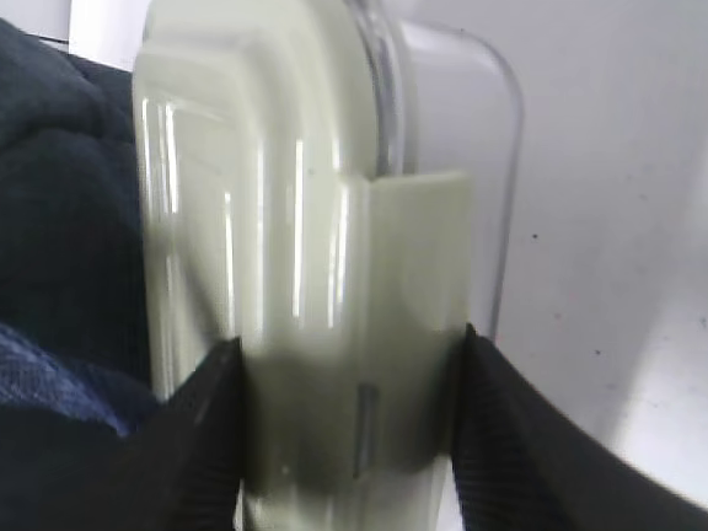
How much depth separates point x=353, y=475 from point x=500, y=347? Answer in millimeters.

Roughly 76 mm.

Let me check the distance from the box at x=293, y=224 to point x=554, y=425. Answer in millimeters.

Roughly 47 mm.

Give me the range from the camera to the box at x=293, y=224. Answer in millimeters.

Roughly 88 mm.

